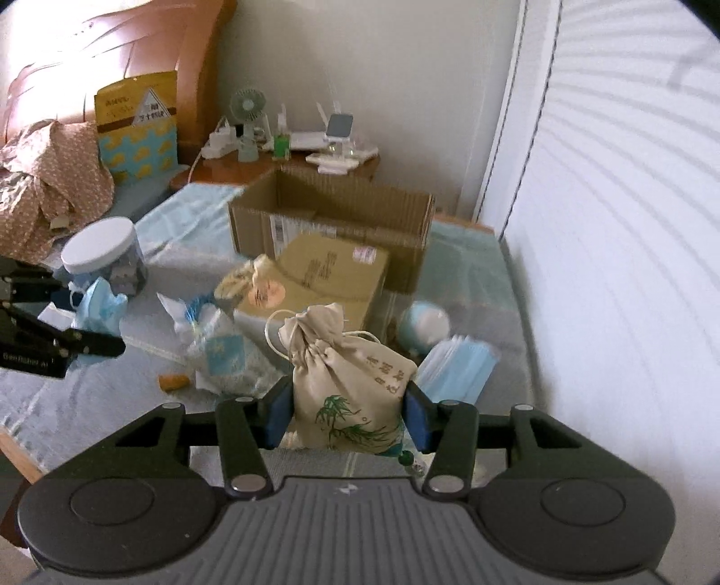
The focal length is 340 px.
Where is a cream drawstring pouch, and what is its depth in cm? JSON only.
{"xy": [348, 380], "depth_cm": 11.8}
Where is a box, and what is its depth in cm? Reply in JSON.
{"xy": [318, 269], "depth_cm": 28.7}
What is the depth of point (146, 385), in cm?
25.2
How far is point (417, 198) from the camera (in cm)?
41.9
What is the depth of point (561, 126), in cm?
31.9
